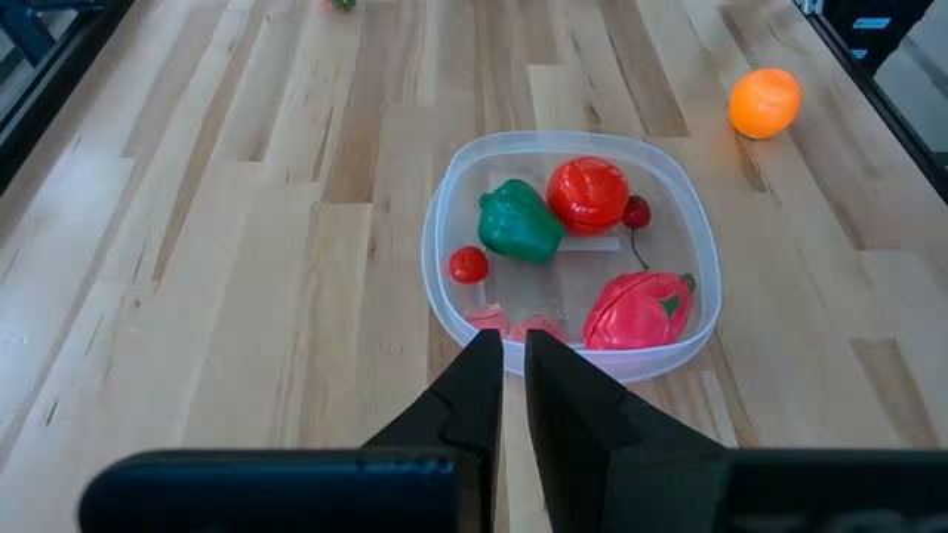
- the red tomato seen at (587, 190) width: 5.1 centimetres
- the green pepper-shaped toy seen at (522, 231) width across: 5.9 centimetres
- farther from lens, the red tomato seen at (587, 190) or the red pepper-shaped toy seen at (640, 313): the red tomato
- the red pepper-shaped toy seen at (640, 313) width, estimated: 5.5 centimetres
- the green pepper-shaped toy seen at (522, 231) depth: 30.5 centimetres
